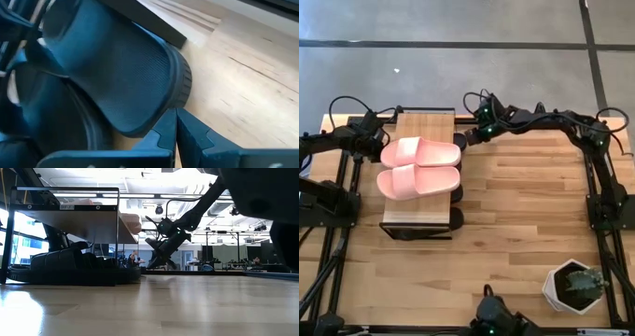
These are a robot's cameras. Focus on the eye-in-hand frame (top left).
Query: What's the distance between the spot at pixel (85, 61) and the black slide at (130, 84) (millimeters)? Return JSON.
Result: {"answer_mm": 67}
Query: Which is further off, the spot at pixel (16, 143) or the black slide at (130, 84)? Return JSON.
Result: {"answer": "spot at pixel (16, 143)"}
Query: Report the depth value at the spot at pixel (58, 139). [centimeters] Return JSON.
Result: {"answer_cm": 19.1}
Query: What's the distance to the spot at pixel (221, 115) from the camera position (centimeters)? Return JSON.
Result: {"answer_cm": 11.9}
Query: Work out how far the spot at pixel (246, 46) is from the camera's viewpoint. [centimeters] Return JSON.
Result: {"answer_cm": 11.6}
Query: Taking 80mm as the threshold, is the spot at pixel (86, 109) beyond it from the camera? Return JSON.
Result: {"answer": true}
